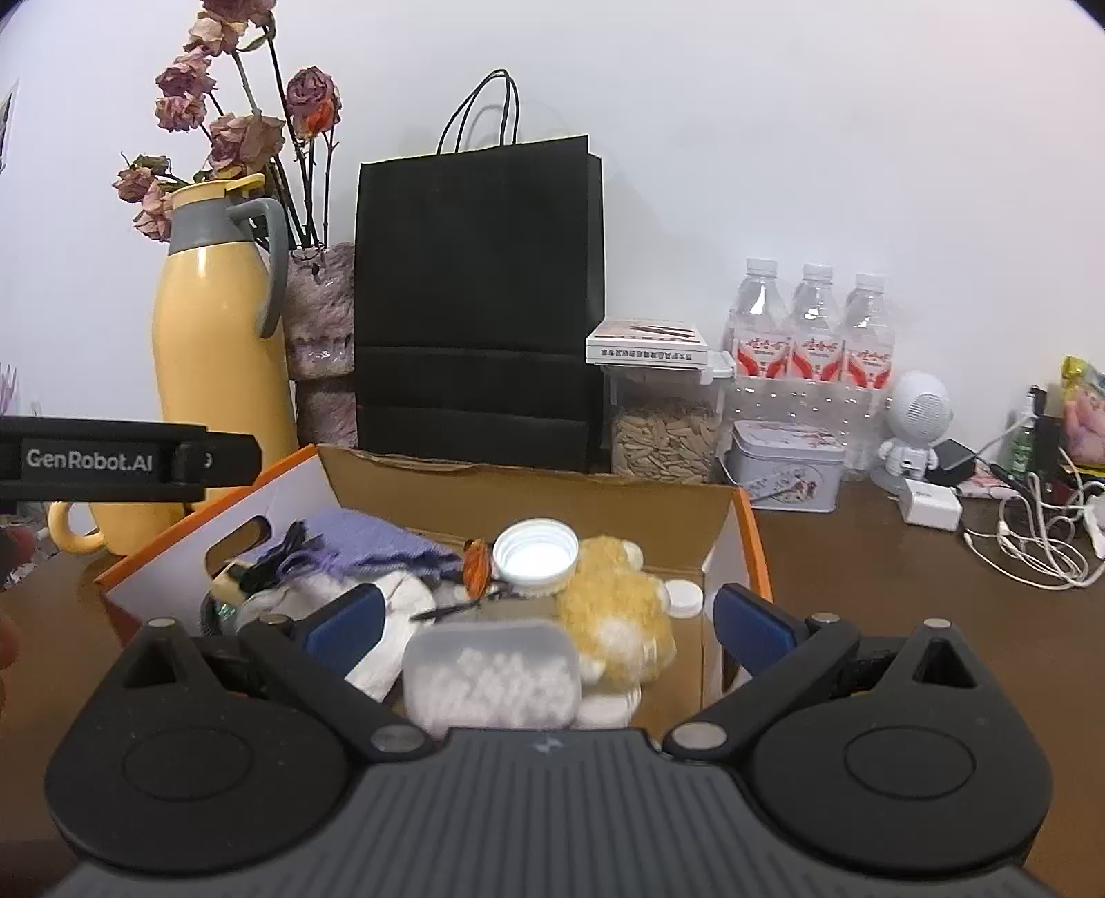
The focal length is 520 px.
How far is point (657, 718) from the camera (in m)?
0.236
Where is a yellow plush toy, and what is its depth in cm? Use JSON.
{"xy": [615, 622], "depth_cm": 21.4}
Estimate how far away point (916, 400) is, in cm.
44.4
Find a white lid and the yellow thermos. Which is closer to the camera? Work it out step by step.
White lid: at (536, 553), depth: about 24.3 cm
Yellow thermos: at (215, 367), depth: about 38.2 cm
Compare the depths: 24.3 < 38.2
Closer to the camera: white lid
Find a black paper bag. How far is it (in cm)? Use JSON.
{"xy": [477, 304], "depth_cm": 47.3}
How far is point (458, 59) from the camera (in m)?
0.473
